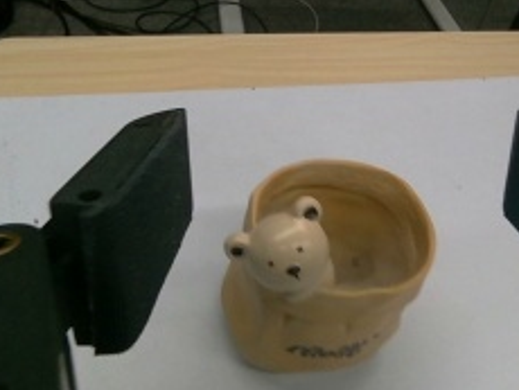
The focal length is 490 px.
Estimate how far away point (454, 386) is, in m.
0.24
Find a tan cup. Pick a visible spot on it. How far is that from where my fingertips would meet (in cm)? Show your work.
Where the fingertips would meet: at (361, 146), depth ≈ 11.2 cm
Tan cup: at (323, 332), depth ≈ 19.1 cm
Ahead = object depth - fingertip depth = 19.1 - 11.2 = 7.9 cm
Right of the fingertips ≈ -0.8 cm
Down from the fingertips ≈ 7.4 cm
Total distance = sqrt(ahead^2 + right^2 + down^2) = sqrt(7.9^2 + (-0.8)^2 + 7.4^2) = 10.9 cm
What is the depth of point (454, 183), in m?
0.33
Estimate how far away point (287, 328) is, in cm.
19.2
